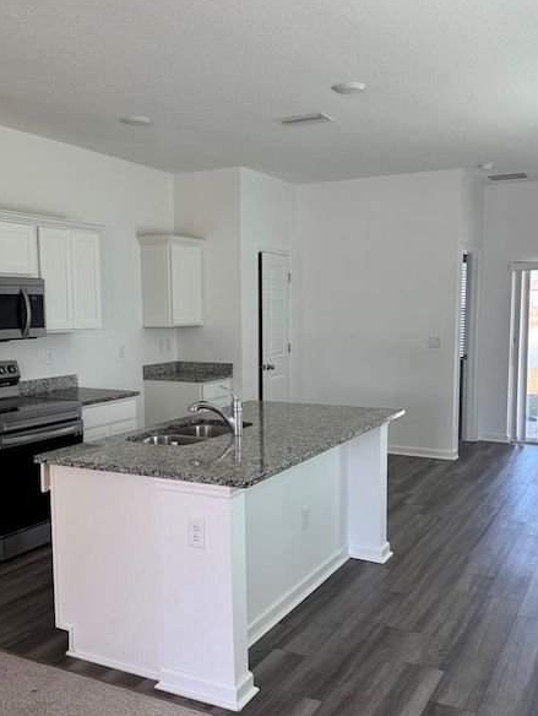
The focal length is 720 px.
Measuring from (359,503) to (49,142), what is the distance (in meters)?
3.44

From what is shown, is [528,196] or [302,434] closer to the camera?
[302,434]

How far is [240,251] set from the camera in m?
6.58

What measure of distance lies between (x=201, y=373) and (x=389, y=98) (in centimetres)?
321

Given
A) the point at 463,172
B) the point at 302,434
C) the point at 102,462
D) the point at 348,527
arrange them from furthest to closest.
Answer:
the point at 463,172, the point at 348,527, the point at 302,434, the point at 102,462

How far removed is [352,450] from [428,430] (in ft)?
10.0

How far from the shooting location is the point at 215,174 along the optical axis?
663cm

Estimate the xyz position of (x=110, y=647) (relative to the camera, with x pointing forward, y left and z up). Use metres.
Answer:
(3.03, 0.68, -1.25)

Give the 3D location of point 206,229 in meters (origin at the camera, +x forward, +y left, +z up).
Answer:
(6.70, 0.59, 1.19)

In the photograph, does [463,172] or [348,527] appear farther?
[463,172]

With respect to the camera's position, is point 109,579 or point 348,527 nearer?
point 109,579

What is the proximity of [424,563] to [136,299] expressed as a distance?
11.1 feet

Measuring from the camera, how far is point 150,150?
5721mm

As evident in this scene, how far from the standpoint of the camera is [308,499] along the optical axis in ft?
12.7

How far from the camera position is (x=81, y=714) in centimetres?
264

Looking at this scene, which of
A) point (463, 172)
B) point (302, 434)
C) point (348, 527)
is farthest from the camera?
point (463, 172)

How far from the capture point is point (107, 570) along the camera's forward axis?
3022 mm

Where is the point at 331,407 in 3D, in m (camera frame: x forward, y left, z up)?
(4.54, -0.39, -0.31)

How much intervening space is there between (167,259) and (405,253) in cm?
243

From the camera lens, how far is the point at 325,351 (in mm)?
7717

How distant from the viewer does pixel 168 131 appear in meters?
5.10

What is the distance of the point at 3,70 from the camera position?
3700 millimetres

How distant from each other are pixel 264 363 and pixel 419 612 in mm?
3672
